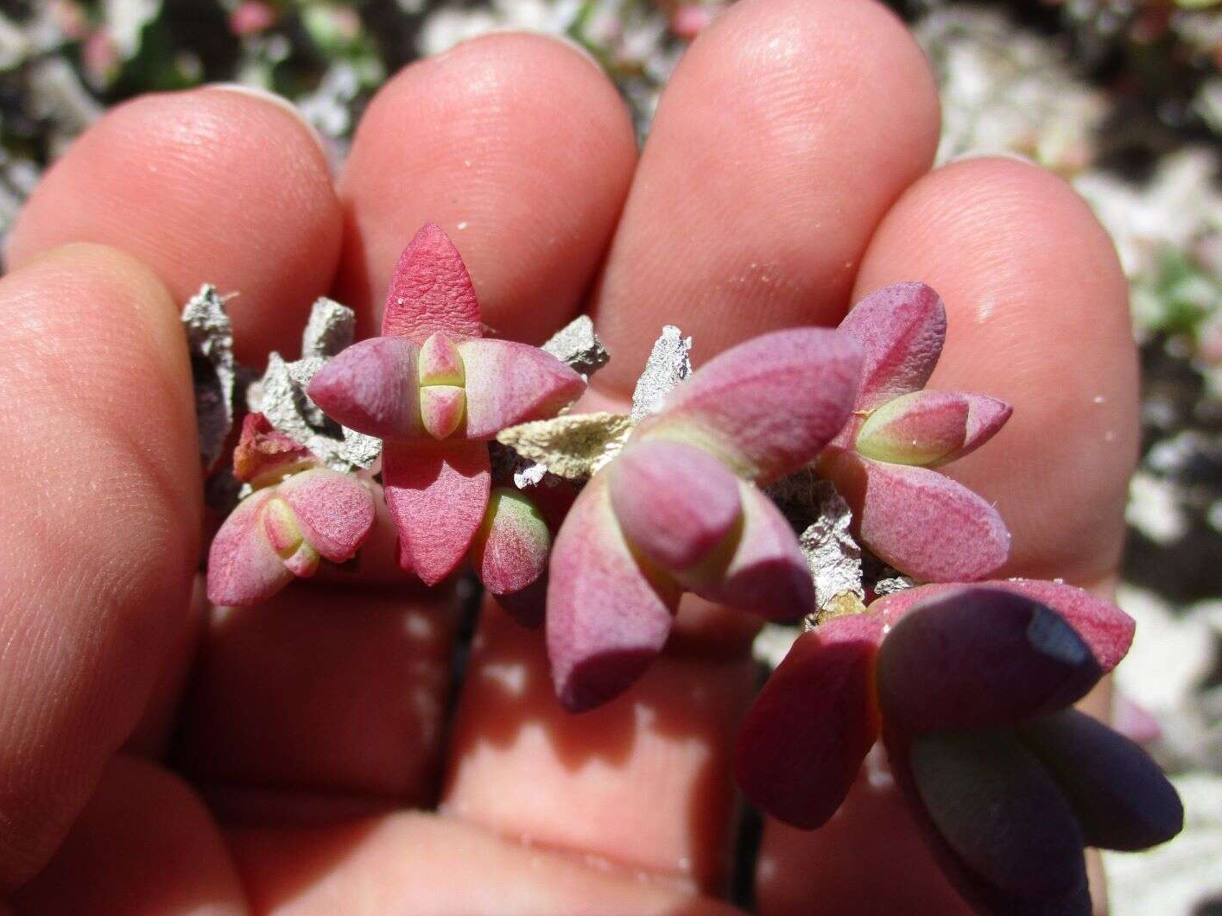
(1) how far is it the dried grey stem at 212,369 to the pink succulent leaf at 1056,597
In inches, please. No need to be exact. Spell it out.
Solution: two inches
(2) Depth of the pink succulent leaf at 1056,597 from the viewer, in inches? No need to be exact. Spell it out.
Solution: three inches
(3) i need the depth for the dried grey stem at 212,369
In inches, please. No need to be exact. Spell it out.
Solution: four inches
